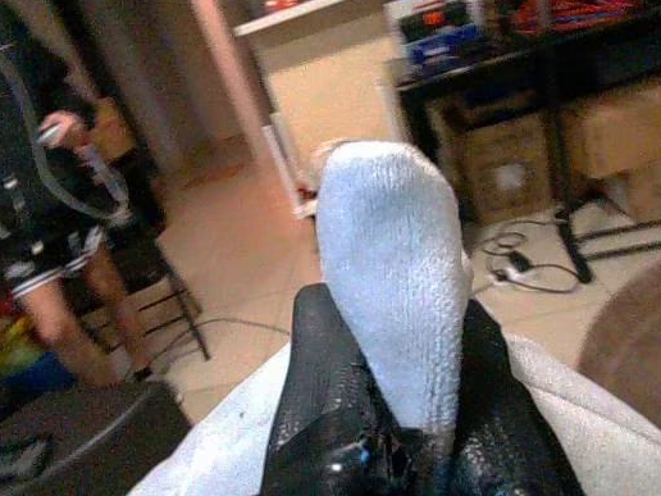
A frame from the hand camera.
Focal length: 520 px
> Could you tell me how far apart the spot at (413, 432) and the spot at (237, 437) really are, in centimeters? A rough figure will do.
4
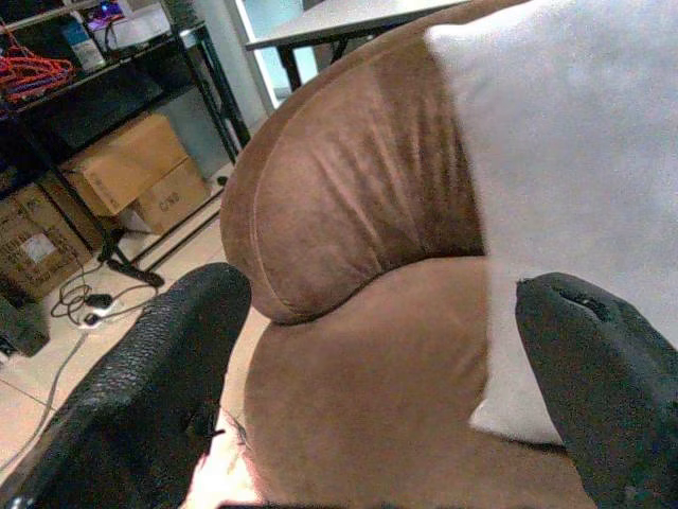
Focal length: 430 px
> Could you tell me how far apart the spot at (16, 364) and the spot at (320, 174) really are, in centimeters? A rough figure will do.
149
